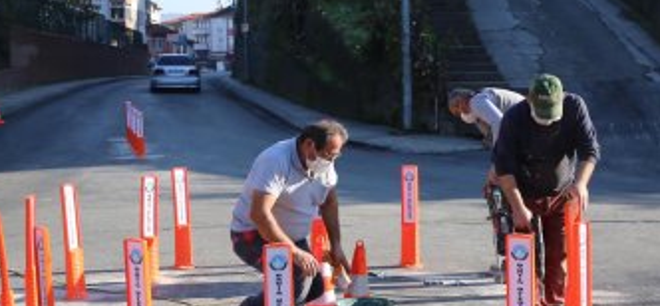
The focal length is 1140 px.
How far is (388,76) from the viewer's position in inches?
1087

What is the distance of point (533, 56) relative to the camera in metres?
27.4

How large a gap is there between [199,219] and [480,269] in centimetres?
437

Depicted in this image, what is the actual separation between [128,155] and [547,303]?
583 inches

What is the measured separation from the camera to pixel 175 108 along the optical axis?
3561 centimetres

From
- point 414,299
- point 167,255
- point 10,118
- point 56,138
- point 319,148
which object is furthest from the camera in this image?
point 10,118

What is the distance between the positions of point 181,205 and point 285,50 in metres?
29.6

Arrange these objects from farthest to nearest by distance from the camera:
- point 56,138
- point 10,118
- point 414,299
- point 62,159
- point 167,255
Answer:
1. point 10,118
2. point 56,138
3. point 62,159
4. point 167,255
5. point 414,299

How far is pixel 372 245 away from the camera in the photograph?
11537 mm

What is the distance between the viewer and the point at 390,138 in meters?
25.0

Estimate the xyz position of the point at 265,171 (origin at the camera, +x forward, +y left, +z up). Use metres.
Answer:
(6.80, 0.39, -0.11)

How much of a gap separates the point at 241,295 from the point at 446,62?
18352 millimetres

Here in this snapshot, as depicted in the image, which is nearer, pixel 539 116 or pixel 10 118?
pixel 539 116

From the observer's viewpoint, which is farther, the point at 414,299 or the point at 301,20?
the point at 301,20

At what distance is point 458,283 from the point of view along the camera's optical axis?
31.1 feet

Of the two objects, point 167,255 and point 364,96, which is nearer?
point 167,255

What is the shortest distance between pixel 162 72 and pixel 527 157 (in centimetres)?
3838

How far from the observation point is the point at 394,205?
1463 centimetres

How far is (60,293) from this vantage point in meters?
9.33

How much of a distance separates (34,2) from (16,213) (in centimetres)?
4346

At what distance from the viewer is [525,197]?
7.59m

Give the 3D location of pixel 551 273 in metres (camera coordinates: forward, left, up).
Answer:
(7.71, -1.49, -0.81)

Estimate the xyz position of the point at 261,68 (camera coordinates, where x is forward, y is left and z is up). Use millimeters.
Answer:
(48611, 2917, 3582)
